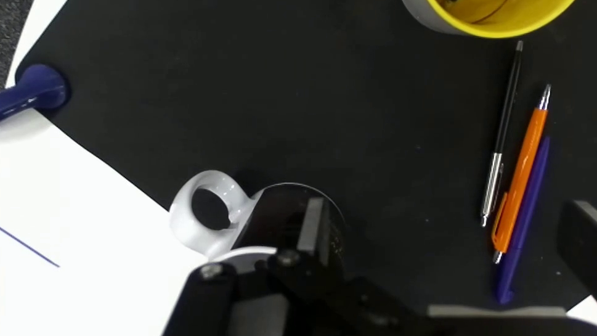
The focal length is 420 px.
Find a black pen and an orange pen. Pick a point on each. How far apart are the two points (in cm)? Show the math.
Black pen: pixel (495, 169), depth ≈ 30.6 cm
Orange pen: pixel (503, 226), depth ≈ 31.9 cm
Offset across the image ≈ 4.4 cm
Depth offset = 31.9 - 30.6 = 1.3 cm
Distance = sqrt(offset across the image^2 + depth offset^2) = sqrt(4.4^2 + 1.3^2) = 4.6 cm
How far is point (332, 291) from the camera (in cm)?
9.8
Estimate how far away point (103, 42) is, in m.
0.288
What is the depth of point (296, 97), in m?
0.298
